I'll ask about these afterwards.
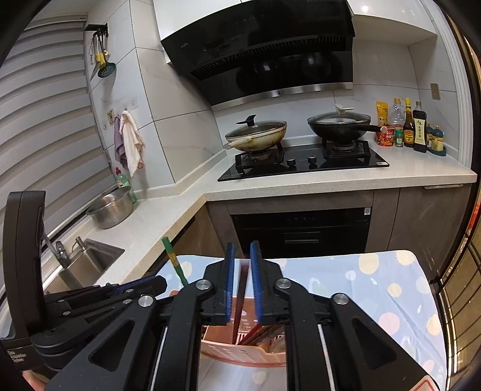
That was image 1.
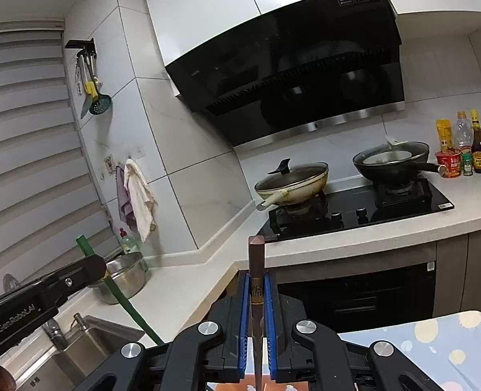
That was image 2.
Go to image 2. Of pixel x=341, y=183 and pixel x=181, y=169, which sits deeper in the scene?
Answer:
pixel x=341, y=183
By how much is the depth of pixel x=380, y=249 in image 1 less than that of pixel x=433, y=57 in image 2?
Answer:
14.0 cm
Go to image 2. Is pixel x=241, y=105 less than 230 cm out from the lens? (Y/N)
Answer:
Y
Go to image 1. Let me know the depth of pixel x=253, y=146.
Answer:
about 81.6 cm
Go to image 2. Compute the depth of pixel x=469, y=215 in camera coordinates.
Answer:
about 49.7 cm
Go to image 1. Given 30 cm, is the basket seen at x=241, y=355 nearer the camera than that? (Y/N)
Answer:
Y
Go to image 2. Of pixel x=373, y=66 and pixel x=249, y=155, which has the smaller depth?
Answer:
pixel x=373, y=66
